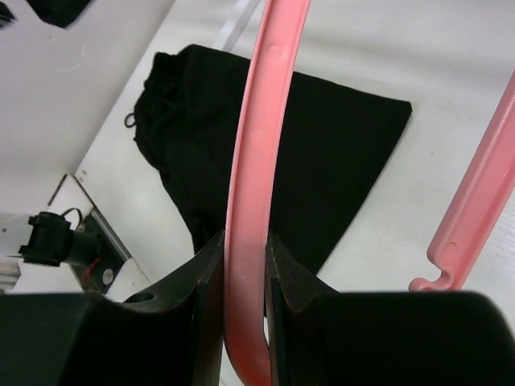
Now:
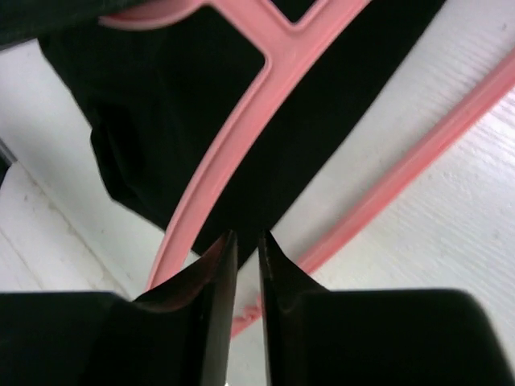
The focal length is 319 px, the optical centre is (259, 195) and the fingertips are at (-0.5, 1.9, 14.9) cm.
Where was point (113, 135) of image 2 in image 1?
[206, 230]
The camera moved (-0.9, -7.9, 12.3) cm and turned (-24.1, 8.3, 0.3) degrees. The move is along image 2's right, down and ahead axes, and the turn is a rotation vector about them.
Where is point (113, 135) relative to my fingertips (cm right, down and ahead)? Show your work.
In image 1: (206, 230)
Lens distortion: small
Corrected for the turn = (206, 230) rotated by (24.1, -8.3, -0.3) degrees = (153, 91)
Shift in y = 91 − 135 = -44 px
Pixels from centre = 91 − 195 = -104 px
Depth = (focal length × move down − pixels from centre × move ahead) ÷ shift = (319 × (-7.9) − (-104) × 12.3) ÷ (-44) = (-2520.1 − (-1279.2)) ÷ (-44) = -1240.9 ÷ (-44) = 28.2 cm
Right of the camera = (x − centre x) × depth ÷ focal length = (113 − 259) × 28.2 ÷ 319 = -12.9 cm
Down from the camera = (y − centre y) × depth ÷ focal length = (135 − 195) × 28.2 ÷ 319 = -5.3 cm
Offset = (right, down, depth) − fingertips = (-12.9, -5.3, 28.2) − (-0.5, 1.9, 14.9) = (-12.4, -7.2, 13.3) cm
Would the fingertips close on that exact spot? no
